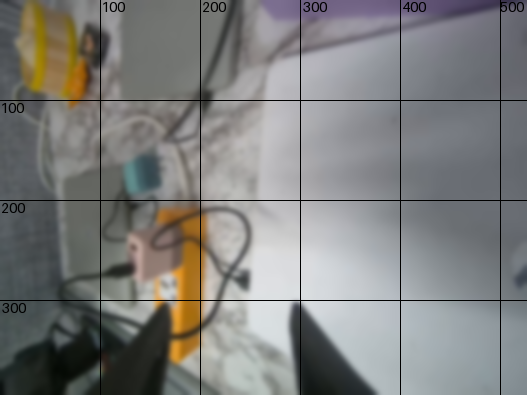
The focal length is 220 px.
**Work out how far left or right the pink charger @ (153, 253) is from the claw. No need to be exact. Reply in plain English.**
Just about 7 centimeters left.

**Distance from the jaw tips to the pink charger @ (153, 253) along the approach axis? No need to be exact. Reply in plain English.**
9 centimeters from the fingertips.

